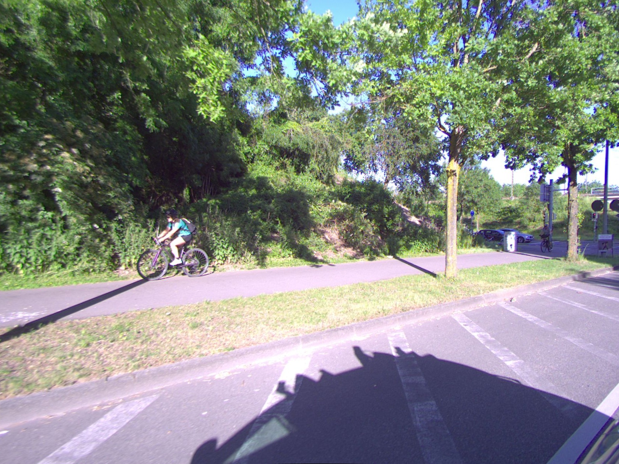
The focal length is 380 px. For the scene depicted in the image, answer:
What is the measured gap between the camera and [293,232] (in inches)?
541

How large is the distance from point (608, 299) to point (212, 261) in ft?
30.2

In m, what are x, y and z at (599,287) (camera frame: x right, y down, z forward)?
(7.54, 1.40, 9.78)

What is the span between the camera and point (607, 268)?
14.2 m

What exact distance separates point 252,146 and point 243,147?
685mm

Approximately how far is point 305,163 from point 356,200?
3.42 metres

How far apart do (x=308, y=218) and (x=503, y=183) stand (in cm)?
5492

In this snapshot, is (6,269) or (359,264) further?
(359,264)

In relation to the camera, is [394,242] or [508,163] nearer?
[394,242]

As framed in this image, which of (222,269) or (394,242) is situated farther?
(394,242)

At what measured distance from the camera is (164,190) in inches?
946

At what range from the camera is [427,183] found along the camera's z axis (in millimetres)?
26718

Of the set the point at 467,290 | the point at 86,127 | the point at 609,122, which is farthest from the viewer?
the point at 609,122

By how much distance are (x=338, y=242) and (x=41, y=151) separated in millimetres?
10748

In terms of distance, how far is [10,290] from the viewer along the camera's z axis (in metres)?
7.38

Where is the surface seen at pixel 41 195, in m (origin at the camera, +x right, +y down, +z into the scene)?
(-6.12, -0.81, 8.95)

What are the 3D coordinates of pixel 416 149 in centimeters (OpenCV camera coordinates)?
(722, -533, 2563)

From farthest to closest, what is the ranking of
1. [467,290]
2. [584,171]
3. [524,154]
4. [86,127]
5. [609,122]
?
[524,154] → [584,171] → [609,122] → [86,127] → [467,290]

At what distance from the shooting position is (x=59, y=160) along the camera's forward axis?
909 centimetres

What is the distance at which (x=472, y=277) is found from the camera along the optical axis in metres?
10.1

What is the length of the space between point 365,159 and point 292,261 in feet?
60.5

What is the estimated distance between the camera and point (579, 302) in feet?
25.5

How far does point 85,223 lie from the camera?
9474 mm
